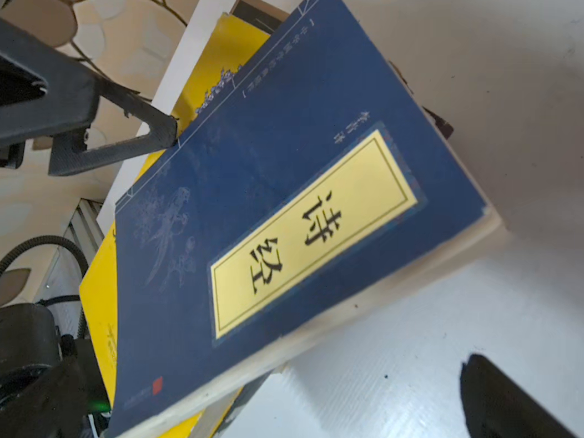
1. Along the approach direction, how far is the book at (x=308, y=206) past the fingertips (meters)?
~0.050 m
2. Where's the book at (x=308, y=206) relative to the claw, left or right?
right
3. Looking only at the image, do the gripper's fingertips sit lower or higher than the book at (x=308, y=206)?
lower
